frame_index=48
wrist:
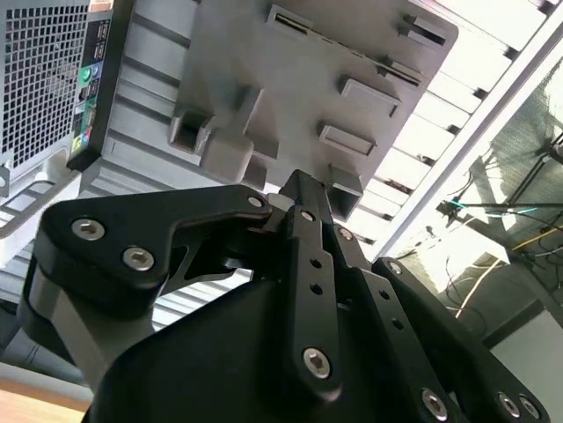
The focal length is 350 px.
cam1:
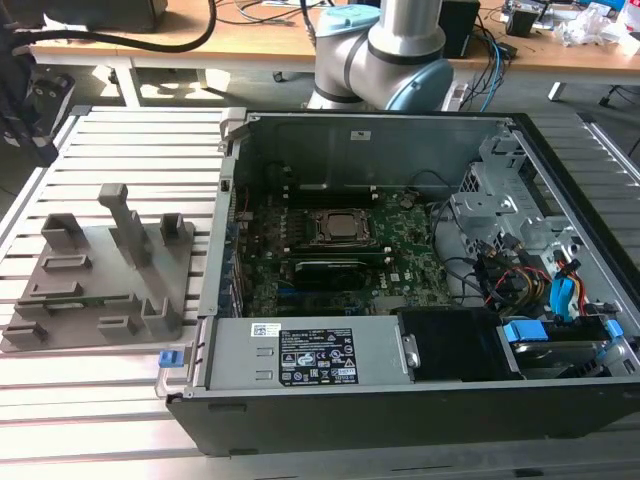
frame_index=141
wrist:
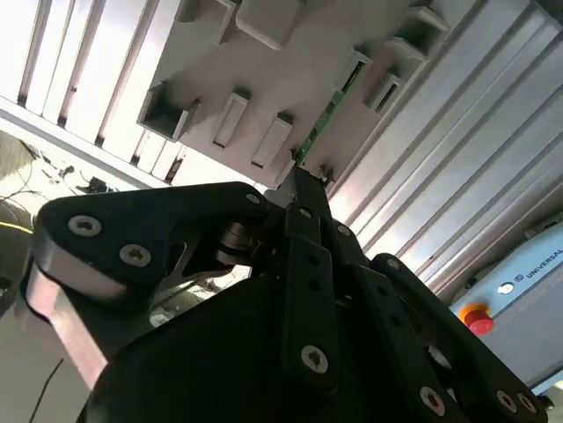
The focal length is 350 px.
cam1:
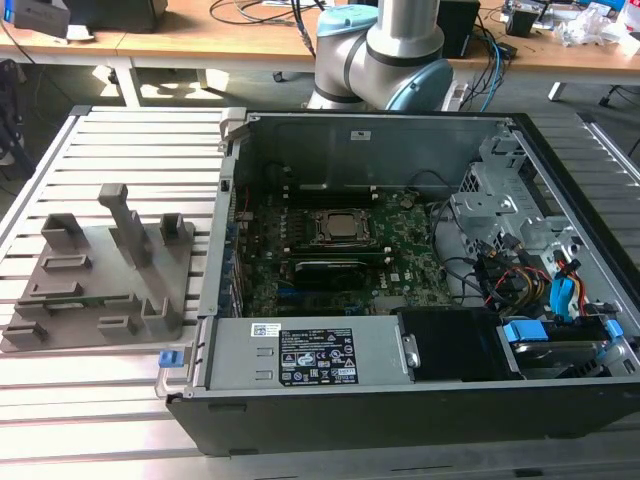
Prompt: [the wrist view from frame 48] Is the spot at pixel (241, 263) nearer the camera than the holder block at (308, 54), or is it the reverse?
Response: the spot at pixel (241, 263)

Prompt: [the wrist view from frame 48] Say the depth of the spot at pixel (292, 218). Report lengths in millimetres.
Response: roughly 119 mm

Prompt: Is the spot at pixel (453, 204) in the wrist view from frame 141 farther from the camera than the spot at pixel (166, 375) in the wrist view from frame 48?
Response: yes

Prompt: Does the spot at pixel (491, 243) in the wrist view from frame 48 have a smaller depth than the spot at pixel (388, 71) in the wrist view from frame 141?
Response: no

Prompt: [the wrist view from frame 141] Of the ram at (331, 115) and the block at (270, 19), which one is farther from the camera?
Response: the ram

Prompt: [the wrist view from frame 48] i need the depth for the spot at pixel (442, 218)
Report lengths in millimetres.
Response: roughly 1347 mm

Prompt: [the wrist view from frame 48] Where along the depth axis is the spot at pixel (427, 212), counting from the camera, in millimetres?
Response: roughly 404 mm

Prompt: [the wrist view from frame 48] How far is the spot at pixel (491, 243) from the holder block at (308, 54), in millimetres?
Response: roughly 1331 mm

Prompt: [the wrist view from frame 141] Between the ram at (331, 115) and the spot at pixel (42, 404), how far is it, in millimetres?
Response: roughly 1573 mm

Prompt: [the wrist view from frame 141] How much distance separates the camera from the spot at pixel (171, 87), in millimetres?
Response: roughly 326 mm

